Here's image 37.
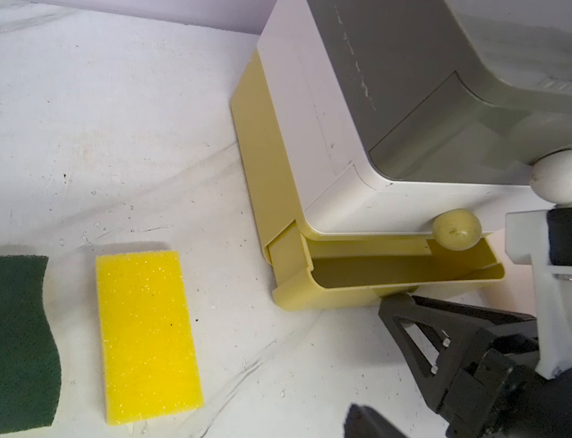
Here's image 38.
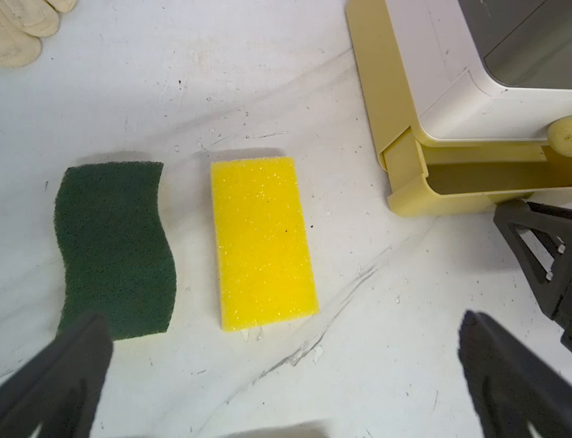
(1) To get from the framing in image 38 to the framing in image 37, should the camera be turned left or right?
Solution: right
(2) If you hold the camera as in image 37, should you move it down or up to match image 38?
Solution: down
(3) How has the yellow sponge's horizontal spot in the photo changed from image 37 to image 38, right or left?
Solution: right
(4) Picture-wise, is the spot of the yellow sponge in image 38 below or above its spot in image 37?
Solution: above
